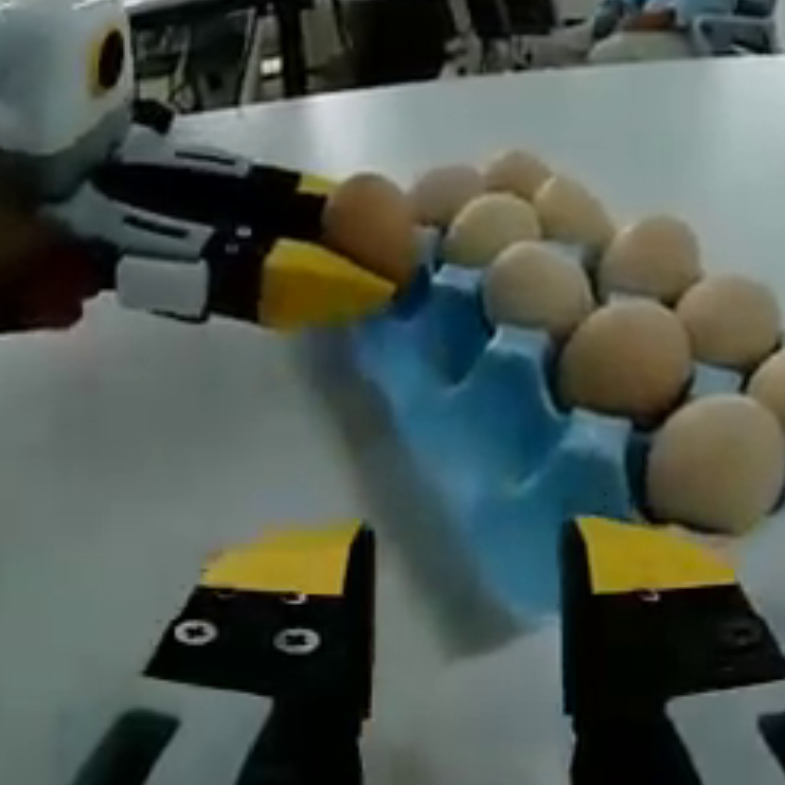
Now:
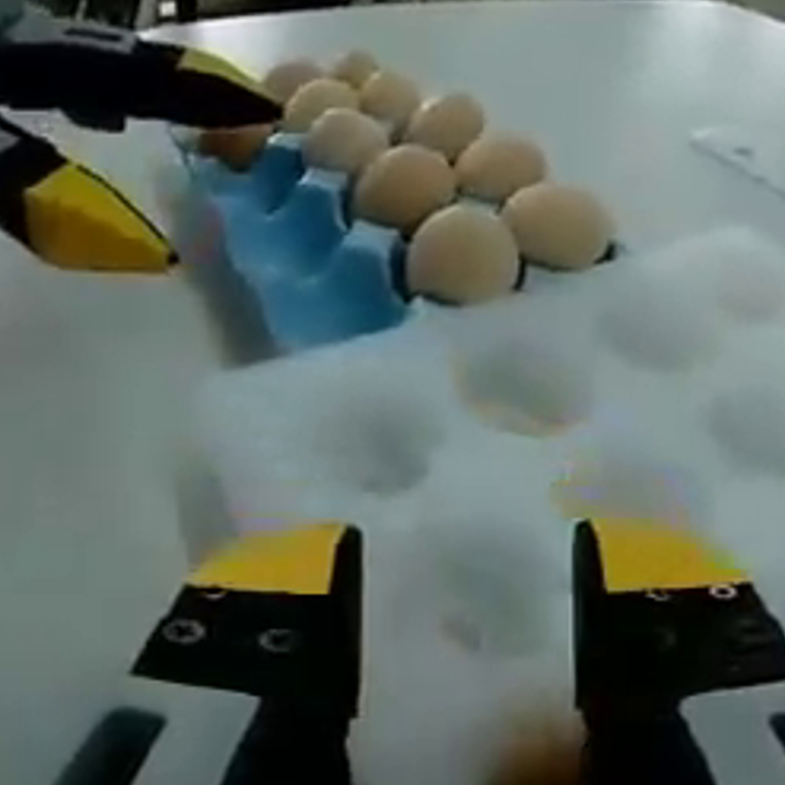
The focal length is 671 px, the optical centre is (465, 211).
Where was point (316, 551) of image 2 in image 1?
on the gripper
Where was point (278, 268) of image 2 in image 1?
[463, 462]
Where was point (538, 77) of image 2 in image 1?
[696, 158]
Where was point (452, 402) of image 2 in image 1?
hidden
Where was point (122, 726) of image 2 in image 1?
on the gripper
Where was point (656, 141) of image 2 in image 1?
out of view
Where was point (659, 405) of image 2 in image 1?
out of view
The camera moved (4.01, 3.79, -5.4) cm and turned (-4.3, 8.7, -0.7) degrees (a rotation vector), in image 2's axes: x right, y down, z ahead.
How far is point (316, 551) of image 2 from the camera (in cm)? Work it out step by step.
In image 1: it moves with the camera, so can't triangulate
Depth ≈ 9.3 cm
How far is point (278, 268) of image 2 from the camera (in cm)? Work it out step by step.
In image 1: (463, 462)
Lens distortion: too large to triangulate
Depth ≈ 24.4 cm
